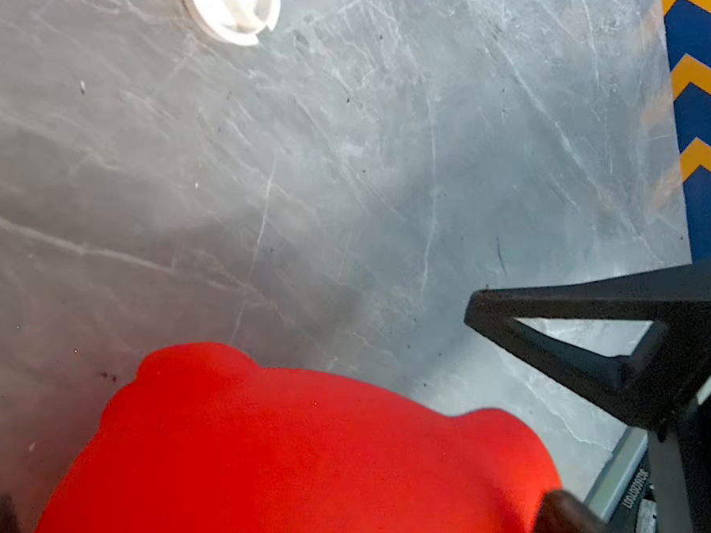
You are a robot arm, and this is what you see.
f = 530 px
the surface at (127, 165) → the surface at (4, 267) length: 39 mm
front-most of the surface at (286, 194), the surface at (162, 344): the surface at (162, 344)
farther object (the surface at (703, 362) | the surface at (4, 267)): the surface at (703, 362)
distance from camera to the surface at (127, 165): 137 mm
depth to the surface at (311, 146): 190 mm
